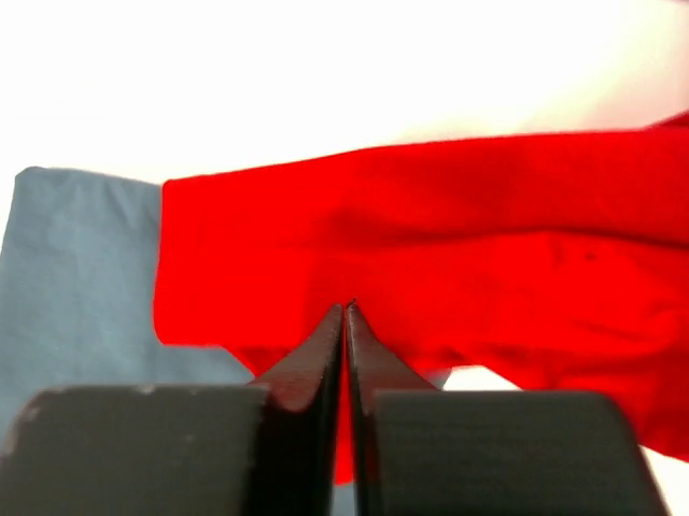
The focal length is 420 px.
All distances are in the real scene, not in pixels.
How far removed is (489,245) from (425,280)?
0.113 feet

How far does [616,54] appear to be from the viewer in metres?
0.26

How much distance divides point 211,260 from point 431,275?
11.2 centimetres

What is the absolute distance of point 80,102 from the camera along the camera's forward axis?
26.1 centimetres

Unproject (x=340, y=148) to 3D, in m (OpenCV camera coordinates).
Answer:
(-0.005, -0.069, 0.257)

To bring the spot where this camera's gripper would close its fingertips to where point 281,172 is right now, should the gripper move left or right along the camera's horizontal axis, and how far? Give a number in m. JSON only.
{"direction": "left", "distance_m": 0.035}

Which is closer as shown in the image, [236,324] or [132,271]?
[236,324]

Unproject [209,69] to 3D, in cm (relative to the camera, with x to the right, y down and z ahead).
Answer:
(-8.7, -12.0, 26.1)

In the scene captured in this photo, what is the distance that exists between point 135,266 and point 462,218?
194 mm

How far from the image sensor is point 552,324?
0.20m

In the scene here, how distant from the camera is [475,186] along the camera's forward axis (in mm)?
203

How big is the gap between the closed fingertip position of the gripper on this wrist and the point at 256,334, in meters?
0.07

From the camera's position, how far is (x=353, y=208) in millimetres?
211

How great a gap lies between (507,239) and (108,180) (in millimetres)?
235

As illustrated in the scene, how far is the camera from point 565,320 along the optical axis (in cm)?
19.9

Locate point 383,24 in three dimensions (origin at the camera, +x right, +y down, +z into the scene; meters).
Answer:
(0.021, -0.148, 0.261)

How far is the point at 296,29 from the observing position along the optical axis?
261mm

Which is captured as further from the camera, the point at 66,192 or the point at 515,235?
the point at 66,192

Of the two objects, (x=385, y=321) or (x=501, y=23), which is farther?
(x=501, y=23)

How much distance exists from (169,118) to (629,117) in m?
0.28

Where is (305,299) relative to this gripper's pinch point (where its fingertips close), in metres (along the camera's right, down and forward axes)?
(-0.020, 0.002, 0.057)

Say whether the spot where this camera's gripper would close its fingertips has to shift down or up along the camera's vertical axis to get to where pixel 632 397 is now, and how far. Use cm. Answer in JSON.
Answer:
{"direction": "down", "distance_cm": 4.6}

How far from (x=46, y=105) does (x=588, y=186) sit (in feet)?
1.03

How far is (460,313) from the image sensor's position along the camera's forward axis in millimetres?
202

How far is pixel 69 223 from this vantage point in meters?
0.26
